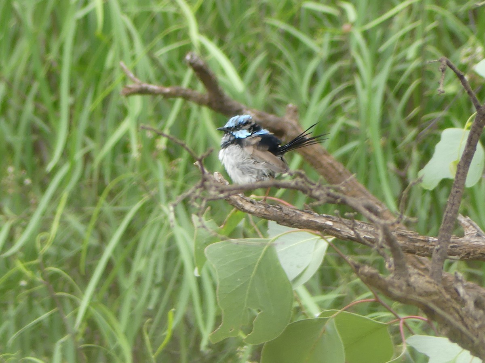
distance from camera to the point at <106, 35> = 76.7 centimetres
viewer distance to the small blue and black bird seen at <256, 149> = 76.4 centimetres
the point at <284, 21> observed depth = 80.4 centimetres
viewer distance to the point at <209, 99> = 71.3 centimetres
